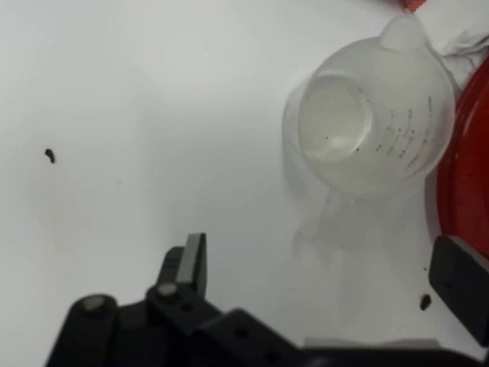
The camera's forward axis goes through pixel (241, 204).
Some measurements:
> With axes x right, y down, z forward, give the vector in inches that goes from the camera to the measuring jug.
(3.9, -2.1, 11.5)
